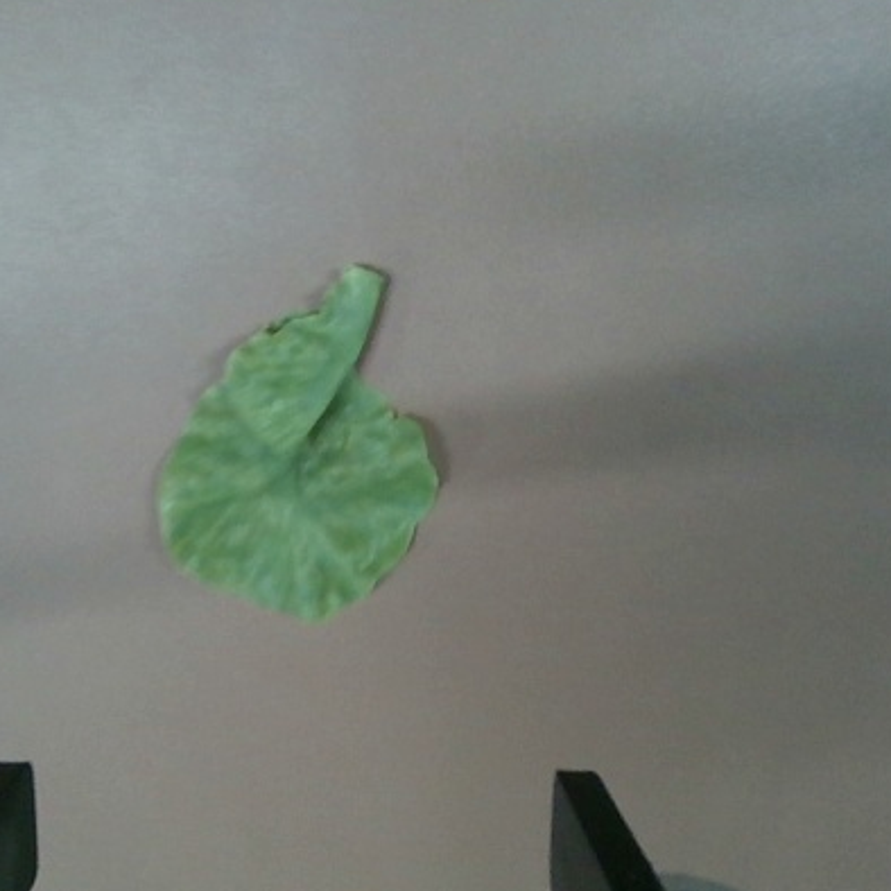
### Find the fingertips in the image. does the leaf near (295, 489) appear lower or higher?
higher

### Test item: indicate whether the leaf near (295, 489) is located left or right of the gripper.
left

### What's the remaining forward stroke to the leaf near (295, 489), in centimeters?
20.6

